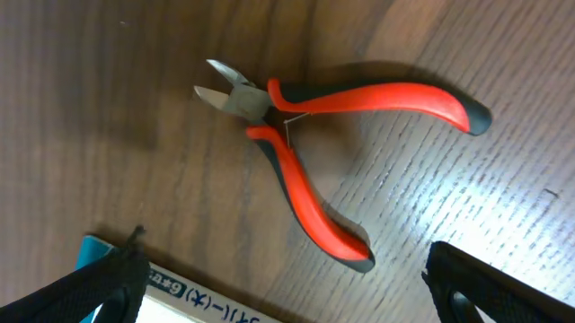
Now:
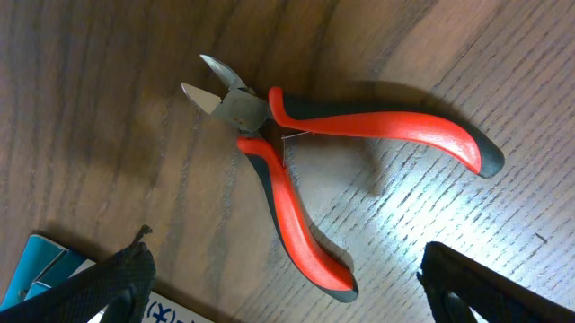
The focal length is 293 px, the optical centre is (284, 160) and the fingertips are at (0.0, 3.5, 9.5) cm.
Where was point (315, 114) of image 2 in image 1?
[310, 96]
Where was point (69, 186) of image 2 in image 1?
[111, 190]
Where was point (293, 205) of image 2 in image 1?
[304, 184]
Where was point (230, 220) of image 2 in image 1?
[249, 206]
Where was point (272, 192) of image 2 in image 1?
[282, 174]
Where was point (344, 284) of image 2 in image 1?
[360, 254]
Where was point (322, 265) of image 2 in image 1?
[339, 240]
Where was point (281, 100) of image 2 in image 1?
[279, 88]
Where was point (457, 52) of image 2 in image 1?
[432, 26]
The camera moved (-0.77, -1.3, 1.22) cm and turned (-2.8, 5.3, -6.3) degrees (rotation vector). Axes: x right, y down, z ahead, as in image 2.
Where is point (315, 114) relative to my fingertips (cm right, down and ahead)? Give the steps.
Same point in image 1: (310, 96)
Lens distortion: small
Corrected for the turn = (310, 96) rotated by (2.8, -5.3, 6.3) degrees = (291, 83)
Shift in y = 83 − 114 = -31 px
Pixels from centre = 83 − 160 = -77 px
Depth = (focal length × move down − pixels from centre × move ahead) ÷ shift = (293 × (-1.3) − (-77) × 1.22) ÷ (-31) = (-380.9 − (-93.94)) ÷ (-31) = -286.96 ÷ (-31) = 9.3 cm
Right of the camera = (x − centre x) × depth ÷ focal length = (315 − 284) × 9.3 ÷ 293 = 1.0 cm
Down from the camera = (y − centre y) × depth ÷ focal length = (114 − 160) × 9.3 ÷ 293 = -1.5 cm
Offset = (right, down, depth) − fingertips = (1.0, -1.5, 9.3) − (0.0, 3.5, 9.5) = (1.0, -5.0, -0.2) cm
Would closing now pinch that exact spot? no
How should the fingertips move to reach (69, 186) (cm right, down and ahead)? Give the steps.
Same point in image 1: (111, 190)
Lens distortion: small
Corrected for the turn = (111, 190) rotated by (2.8, -5.3, 6.3) degrees = (71, 155)
Shift in y = 155 − 186 = -31 px
Pixels from centre = 155 − 160 = -5 px
Depth = (focal length × move down − pixels from centre × move ahead) ÷ shift = (293 × (-1.3) − (-5) × 1.22) ÷ (-31) = (-380.9 − (-6.1)) ÷ (-31) = -374.8 ÷ (-31) = 12.1 cm
Right of the camera = (x − centre x) × depth ÷ focal length = (69 − 284) × 12.1 ÷ 293 = -8.9 cm
Down from the camera = (y − centre y) × depth ÷ focal length = (186 − 160) × 12.1 ÷ 293 = 1.1 cm
Offset = (right, down, depth) − fingertips = (-8.9, 1.1, 12.1) − (0.0, 3.5, 9.5) = (-8.9, -2.4, 2.6) cm
Would closing now pinch that exact spot? no
